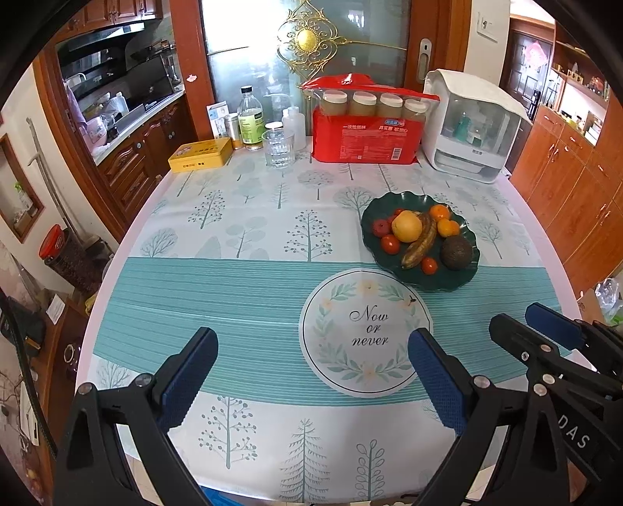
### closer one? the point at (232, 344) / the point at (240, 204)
point at (232, 344)

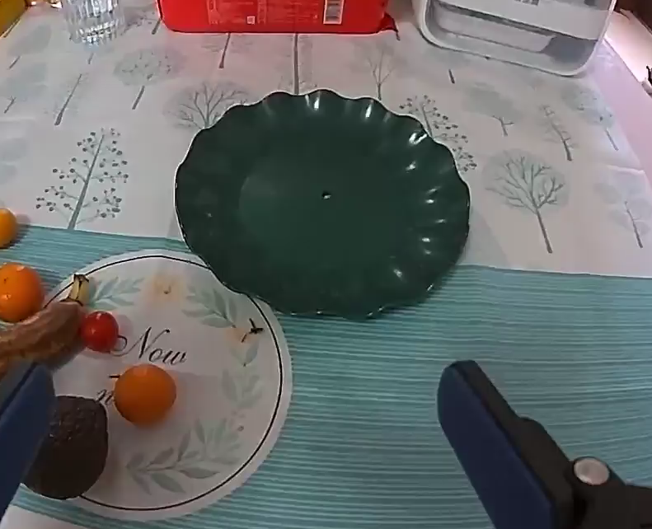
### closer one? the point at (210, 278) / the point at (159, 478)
point at (159, 478)

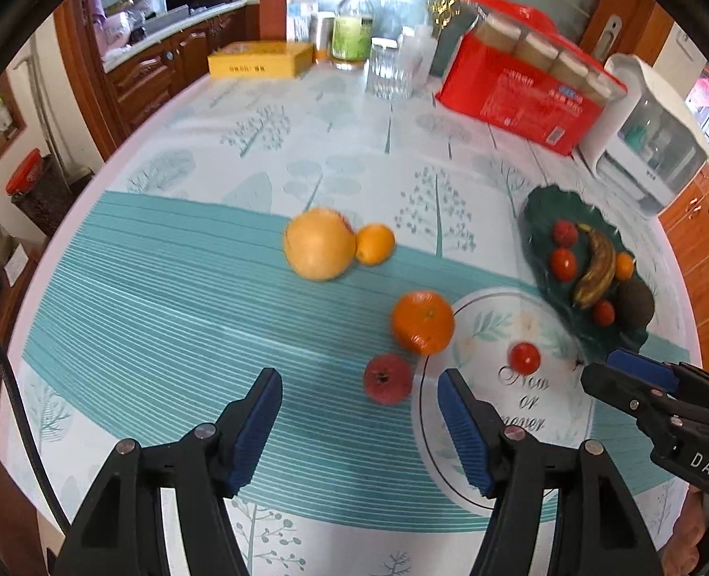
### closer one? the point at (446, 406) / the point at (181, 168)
point at (446, 406)

